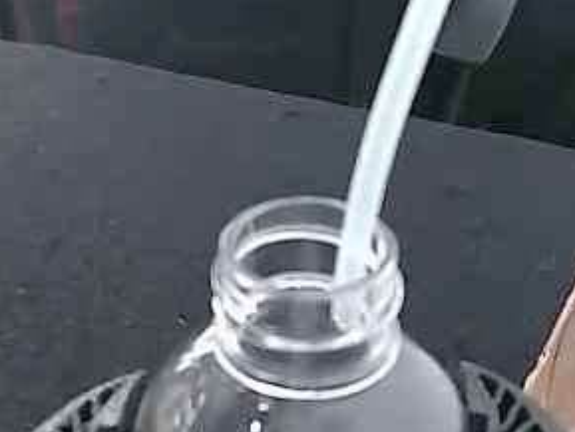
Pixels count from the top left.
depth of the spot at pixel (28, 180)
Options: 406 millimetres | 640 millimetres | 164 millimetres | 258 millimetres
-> 406 millimetres
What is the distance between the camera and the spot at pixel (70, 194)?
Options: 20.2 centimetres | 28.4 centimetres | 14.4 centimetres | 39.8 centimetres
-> 39.8 centimetres
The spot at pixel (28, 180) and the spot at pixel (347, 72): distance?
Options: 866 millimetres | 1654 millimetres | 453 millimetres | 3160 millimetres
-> 453 millimetres
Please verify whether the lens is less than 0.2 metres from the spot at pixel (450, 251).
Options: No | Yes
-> No
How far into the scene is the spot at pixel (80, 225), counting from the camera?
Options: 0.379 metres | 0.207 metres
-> 0.379 metres
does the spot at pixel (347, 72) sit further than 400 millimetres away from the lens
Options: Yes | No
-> Yes
